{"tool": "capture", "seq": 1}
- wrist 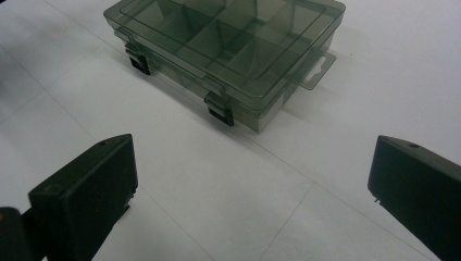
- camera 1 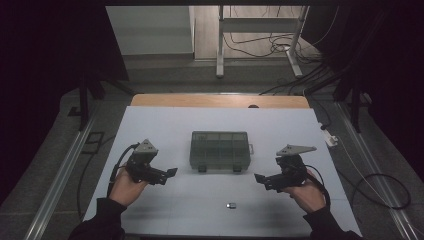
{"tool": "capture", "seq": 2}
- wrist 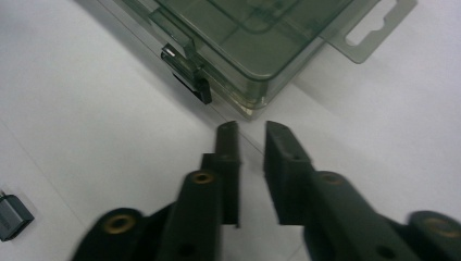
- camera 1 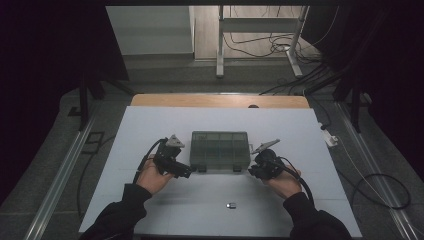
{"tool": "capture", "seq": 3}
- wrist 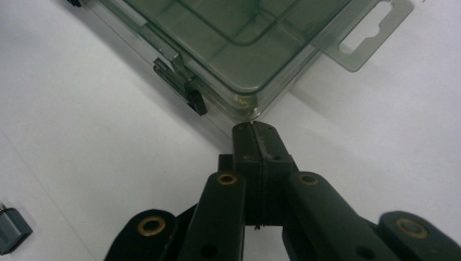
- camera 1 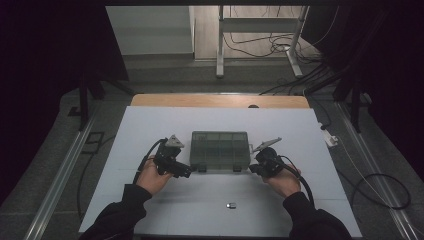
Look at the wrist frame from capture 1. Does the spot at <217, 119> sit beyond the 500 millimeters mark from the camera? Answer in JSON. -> {"result": false}
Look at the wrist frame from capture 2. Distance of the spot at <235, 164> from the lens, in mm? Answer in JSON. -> {"result_mm": 73}
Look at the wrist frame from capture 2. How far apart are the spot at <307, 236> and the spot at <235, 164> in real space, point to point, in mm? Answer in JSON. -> {"result_mm": 30}
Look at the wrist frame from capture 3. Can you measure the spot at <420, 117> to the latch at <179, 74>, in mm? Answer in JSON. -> {"result_mm": 124}
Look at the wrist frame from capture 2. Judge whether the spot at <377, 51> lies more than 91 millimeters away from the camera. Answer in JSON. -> {"result": true}
